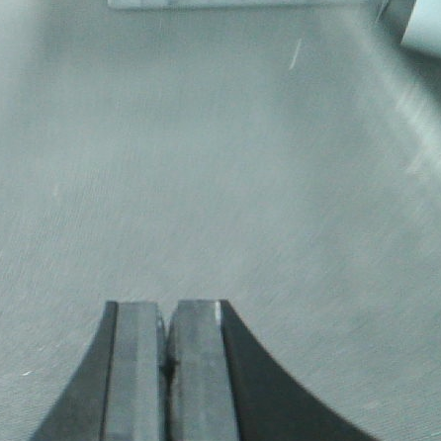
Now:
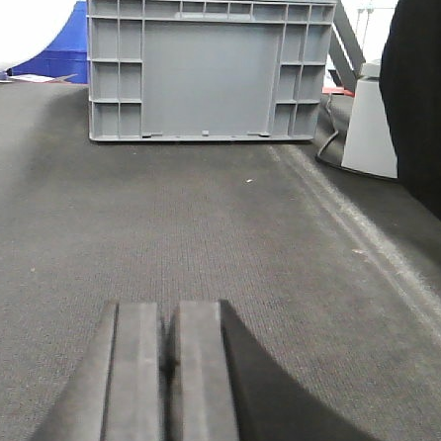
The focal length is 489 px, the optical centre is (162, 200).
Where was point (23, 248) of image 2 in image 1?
[42, 164]
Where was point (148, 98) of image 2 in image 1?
out of view
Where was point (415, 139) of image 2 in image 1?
out of view
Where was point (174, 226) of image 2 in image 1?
[206, 133]
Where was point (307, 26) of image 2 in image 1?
out of view
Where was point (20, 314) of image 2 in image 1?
[45, 254]
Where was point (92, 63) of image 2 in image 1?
out of view
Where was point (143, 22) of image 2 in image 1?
out of view
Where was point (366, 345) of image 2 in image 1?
[412, 299]
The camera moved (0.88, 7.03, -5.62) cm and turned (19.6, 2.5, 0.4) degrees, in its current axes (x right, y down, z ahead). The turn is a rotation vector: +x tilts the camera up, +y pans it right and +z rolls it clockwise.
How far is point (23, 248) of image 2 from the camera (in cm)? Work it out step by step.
Match in image 1: (42, 164)
Lens distortion: small
Without the rotation = (42, 164) rotated by (-19.6, -2.5, -0.4) degrees = (15, 336)
Shift in y = 336 - 248 = 88 px
Pixels from centre = 336 - 200 = 136 px
Depth = (focal length * move down - pixels from centre * move ahead) / shift = (489 * 7.03 - 136 * (-5.62)) / 88 = (3437.67 - (-764.32)) / 88 = 4201.99 / 88 = 47.7 cm
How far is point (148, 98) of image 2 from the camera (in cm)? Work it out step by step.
Match in image 1: out of view, so can't triangulate
Depth by eye ≈ 80.0 cm
